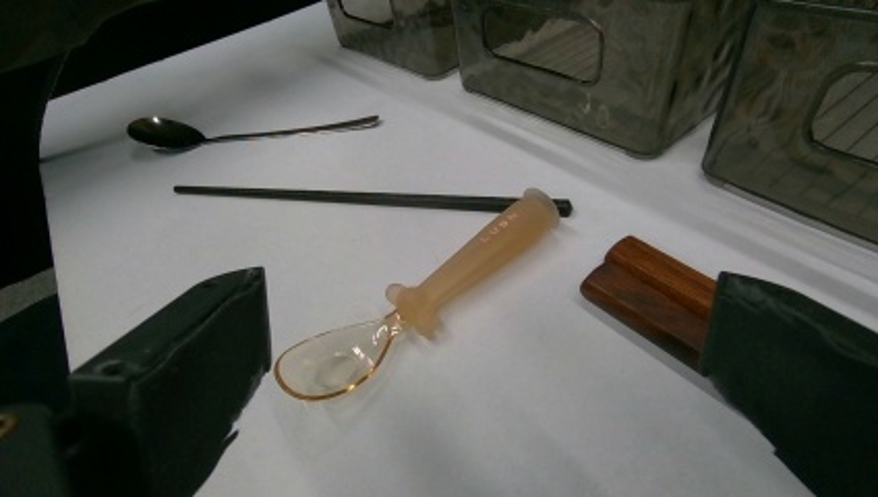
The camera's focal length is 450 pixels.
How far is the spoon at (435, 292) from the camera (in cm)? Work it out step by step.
True span ≈ 12.8 cm
Opposite edges: (286, 391), (555, 213)
Apparent span = √((555 − 286)² + (391 − 213)²) = 323 px
Depth = focal length × true span / apparent span = 450 × 12.8 / 323 = 17.8 cm
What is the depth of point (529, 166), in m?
0.235
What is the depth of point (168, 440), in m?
0.060
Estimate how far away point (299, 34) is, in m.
0.467
